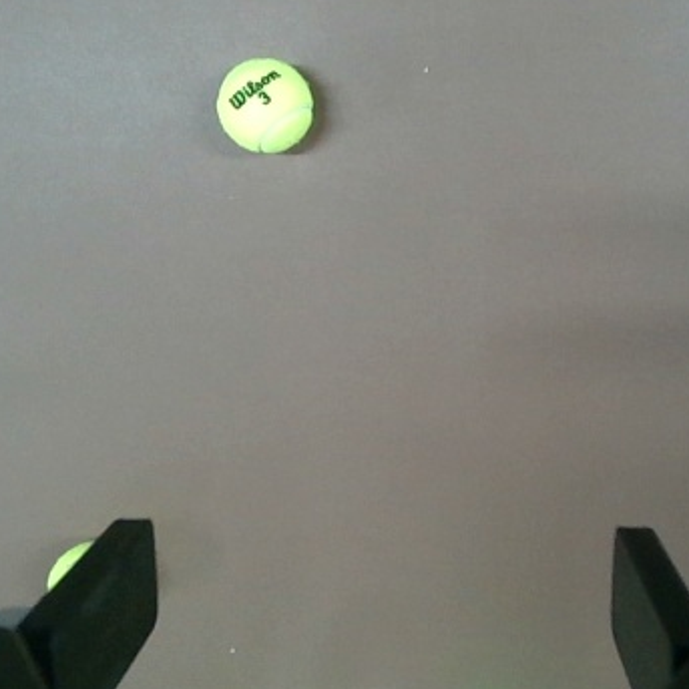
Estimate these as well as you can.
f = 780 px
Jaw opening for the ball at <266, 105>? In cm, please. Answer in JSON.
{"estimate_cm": 7.0}
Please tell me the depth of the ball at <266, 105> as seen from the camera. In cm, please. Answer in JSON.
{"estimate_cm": 55.0}
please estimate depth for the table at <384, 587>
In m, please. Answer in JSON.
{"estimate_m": 0.682}
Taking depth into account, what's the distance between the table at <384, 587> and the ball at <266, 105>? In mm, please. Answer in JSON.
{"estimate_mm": 423}
